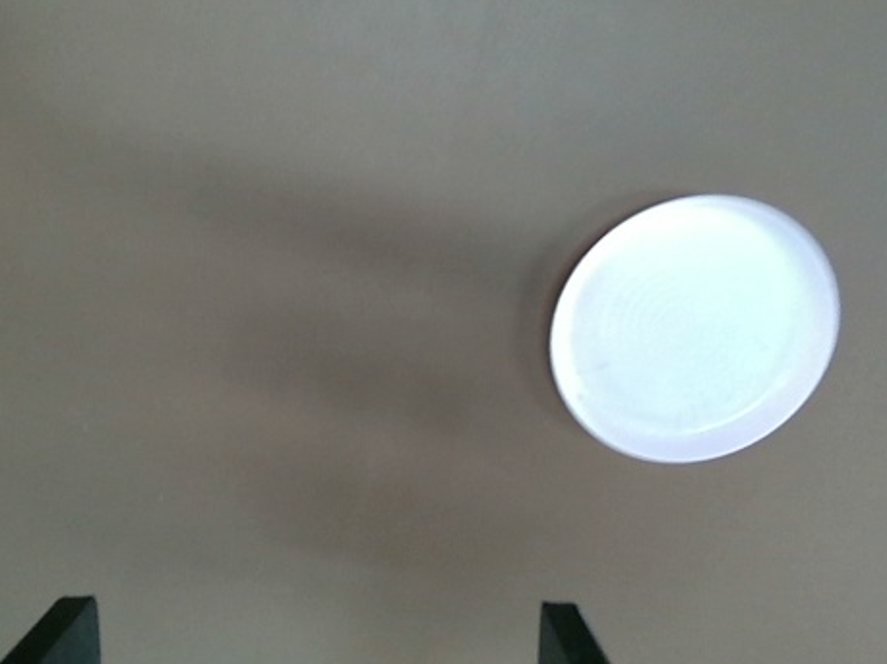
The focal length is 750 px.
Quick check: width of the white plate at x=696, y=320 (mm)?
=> approximately 195 millimeters
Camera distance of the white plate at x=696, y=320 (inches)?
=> approximately 20 inches
